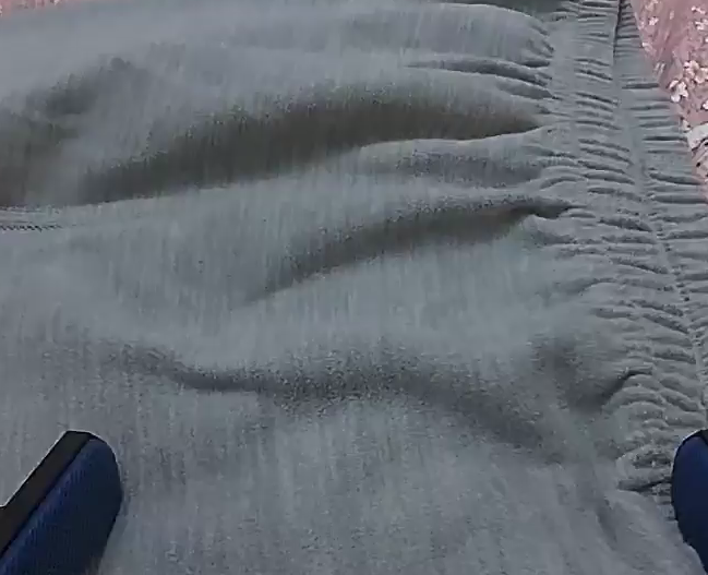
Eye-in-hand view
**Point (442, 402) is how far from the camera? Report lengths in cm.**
About 11.3 cm.

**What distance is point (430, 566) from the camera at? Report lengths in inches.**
It's roughly 3.6 in from the lens.

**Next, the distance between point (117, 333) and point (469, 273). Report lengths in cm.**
The distance is about 7.3 cm.

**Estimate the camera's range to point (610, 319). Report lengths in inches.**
That's 4.8 in.

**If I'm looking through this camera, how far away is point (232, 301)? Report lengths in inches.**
Estimated at 5.3 in.

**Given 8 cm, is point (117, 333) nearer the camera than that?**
no

